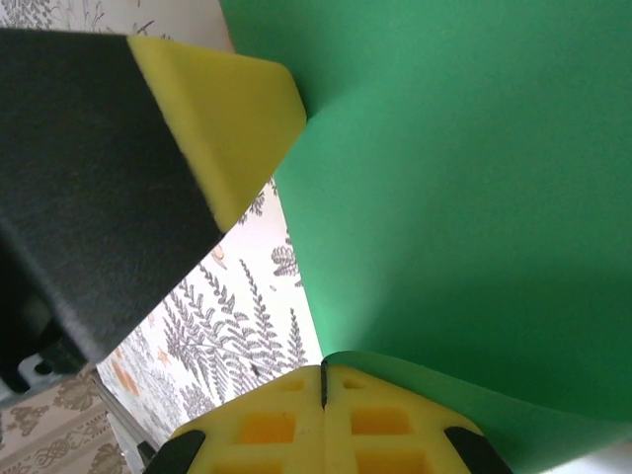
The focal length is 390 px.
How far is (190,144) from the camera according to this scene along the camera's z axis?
65mm

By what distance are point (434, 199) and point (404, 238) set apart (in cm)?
1.2

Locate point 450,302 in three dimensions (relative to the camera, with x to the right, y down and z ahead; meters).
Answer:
(0.029, 0.014, 0.084)

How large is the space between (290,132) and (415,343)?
0.059 meters

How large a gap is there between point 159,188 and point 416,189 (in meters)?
0.050

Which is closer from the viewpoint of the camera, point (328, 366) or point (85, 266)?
point (85, 266)

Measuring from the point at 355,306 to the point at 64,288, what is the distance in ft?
0.223

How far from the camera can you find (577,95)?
0.057 meters

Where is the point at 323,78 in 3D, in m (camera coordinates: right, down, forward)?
(0.001, -0.036, 0.088)

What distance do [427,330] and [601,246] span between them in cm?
4.1

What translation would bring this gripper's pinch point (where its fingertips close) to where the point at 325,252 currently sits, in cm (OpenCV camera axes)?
(0.1, -3.1, 1.4)

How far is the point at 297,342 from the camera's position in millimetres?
136

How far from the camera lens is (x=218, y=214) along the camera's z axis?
0.070m

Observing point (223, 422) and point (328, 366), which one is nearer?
point (223, 422)

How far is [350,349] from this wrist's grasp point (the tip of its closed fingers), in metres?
0.022

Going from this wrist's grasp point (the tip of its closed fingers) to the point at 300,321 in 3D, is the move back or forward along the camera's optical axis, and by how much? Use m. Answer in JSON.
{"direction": "forward", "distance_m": 0.037}

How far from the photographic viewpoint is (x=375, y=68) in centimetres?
7.8

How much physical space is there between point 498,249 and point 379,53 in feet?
0.146

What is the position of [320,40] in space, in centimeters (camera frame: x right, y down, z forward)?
(0.0, -4.3, 8.5)

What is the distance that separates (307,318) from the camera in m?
0.126

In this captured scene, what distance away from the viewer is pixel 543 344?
73 millimetres

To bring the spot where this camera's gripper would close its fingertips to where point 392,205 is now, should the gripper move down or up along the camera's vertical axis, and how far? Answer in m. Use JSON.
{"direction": "up", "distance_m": 0.042}

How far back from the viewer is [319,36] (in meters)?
0.084

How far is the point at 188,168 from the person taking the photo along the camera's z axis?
0.066m
